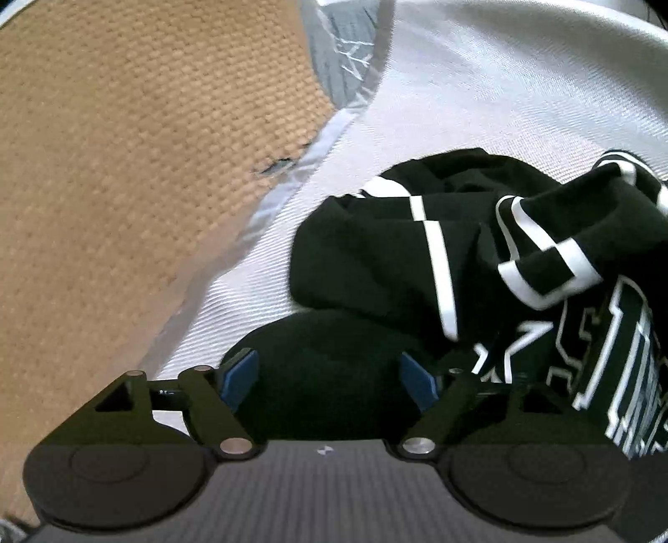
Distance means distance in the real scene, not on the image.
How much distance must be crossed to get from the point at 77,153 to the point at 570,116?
0.493 meters

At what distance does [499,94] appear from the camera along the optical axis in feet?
0.921

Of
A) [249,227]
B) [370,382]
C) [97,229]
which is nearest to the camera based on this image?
[370,382]

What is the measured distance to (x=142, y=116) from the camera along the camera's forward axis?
0.227 m

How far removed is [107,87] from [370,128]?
0.283 m

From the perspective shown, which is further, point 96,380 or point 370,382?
point 96,380

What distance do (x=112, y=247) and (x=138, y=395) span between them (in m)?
0.220

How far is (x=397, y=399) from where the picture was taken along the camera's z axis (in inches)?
5.93

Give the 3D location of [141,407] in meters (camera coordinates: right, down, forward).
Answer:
(-0.052, 0.032, 0.071)

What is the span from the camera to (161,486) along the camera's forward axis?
0.045 meters

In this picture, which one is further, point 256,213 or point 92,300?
point 256,213

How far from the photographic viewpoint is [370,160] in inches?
11.63

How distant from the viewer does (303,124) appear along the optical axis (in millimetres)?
332

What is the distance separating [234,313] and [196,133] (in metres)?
0.183

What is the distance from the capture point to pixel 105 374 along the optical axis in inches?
9.52

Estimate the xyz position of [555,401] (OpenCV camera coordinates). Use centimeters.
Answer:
(6.7, 3.4, 7.4)

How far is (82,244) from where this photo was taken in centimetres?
21.3

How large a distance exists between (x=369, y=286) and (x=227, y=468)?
0.135m

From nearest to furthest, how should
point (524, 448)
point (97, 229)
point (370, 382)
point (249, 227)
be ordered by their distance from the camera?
point (524, 448)
point (370, 382)
point (97, 229)
point (249, 227)

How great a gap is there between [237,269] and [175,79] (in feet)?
0.677

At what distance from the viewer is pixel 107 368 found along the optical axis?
0.802 ft

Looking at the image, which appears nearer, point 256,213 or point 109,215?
point 109,215

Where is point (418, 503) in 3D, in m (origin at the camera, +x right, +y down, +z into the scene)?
(0.015, 0.038, 0.045)
